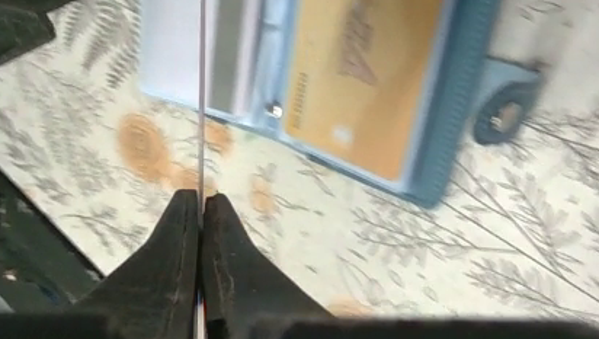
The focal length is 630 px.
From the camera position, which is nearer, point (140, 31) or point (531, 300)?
point (531, 300)

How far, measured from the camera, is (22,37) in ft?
0.670

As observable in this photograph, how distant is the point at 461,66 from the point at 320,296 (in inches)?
5.39

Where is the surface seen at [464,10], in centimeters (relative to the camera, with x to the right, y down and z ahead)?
(5.3, -5.2, 21.2)

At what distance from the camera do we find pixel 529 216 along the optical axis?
0.239 metres

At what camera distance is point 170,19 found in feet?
0.885

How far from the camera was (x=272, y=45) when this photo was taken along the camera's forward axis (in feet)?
0.862

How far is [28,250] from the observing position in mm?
455

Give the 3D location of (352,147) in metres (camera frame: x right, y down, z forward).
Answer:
(0.020, -0.009, 0.253)

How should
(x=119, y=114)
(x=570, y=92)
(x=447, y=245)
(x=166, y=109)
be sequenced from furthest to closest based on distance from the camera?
(x=119, y=114) → (x=166, y=109) → (x=447, y=245) → (x=570, y=92)

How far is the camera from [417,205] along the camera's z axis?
25.6cm

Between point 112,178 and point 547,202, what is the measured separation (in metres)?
0.235

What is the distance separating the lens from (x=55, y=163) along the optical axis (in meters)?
0.394

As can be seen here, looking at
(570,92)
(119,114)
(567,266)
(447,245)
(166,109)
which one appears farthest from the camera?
(119,114)

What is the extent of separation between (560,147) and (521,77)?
2.7cm

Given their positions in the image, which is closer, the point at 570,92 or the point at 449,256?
the point at 570,92

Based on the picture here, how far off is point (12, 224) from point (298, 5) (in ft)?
1.053

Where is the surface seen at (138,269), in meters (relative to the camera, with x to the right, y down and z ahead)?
(-0.024, 0.015, 0.093)

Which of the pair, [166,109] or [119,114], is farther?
[119,114]

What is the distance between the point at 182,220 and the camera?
0.385 ft

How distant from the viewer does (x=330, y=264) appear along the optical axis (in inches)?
11.73

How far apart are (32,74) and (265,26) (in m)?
0.190

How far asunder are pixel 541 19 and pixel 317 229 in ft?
0.432
